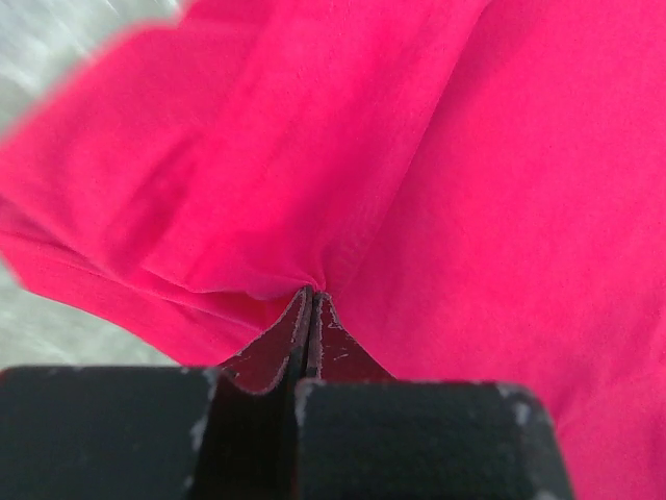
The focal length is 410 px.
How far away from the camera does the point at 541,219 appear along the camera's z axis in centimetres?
20.7

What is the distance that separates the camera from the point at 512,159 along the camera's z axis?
0.200 meters

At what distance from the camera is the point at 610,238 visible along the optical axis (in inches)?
8.32

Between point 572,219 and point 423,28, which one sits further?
point 572,219

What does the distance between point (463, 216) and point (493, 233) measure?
1.9 cm

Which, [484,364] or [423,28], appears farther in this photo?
[484,364]

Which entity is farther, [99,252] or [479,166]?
[479,166]

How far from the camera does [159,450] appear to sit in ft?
0.098

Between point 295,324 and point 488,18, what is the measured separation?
0.171 m

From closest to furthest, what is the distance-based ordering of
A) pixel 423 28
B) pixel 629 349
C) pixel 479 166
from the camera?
1. pixel 423 28
2. pixel 479 166
3. pixel 629 349

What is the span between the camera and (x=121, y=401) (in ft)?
0.105

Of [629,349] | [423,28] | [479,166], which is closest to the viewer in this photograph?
[423,28]

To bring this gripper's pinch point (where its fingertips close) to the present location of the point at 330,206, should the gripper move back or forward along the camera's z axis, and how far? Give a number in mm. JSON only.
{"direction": "forward", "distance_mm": 40}

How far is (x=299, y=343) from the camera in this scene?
95 millimetres

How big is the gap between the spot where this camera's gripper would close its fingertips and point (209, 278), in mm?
59

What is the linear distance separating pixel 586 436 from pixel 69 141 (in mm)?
308

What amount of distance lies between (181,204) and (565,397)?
8.87 inches

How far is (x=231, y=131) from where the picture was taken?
0.598 ft

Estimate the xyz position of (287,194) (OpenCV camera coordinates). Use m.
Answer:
(-0.020, -0.027, 0.188)

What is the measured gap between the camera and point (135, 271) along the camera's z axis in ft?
0.609

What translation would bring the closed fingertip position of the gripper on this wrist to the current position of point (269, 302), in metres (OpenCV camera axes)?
(-0.023, 0.006, 0.042)

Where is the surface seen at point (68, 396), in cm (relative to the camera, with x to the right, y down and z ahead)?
(-2.1, 1.2, 3.2)

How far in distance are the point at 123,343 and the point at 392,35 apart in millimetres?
196

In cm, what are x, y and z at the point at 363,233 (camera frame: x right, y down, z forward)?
(1.5, -0.9, 19.2)

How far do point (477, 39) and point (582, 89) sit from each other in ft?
0.191

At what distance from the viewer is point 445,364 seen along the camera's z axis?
21.5 cm

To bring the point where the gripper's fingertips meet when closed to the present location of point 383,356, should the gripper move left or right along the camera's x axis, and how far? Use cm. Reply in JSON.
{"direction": "right", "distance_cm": 3.3}
